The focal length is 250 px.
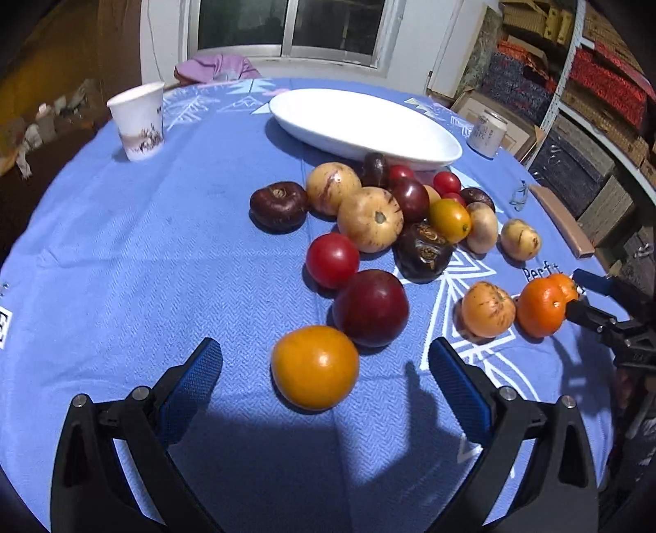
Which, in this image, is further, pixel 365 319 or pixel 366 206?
pixel 366 206

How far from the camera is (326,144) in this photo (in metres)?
0.214

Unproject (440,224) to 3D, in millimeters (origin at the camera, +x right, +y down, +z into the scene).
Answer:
(89, -35, 176)

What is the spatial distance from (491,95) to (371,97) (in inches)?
56.58

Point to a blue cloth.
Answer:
[122,254]

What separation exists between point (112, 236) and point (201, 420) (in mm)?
155

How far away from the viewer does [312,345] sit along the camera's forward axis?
94 millimetres

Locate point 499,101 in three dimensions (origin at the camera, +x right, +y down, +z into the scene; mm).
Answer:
(1072, -1033, 993)

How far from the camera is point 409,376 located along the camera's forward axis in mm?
122

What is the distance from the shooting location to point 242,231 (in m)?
0.170

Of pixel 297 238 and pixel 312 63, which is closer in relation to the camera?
pixel 297 238

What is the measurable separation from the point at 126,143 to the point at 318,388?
0.313m

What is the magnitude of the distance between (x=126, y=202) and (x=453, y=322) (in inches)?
11.06

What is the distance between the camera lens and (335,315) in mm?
122

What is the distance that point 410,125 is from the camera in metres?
0.340

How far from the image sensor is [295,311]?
138mm

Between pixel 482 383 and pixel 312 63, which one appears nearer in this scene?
pixel 482 383

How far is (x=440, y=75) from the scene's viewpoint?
3.572ft
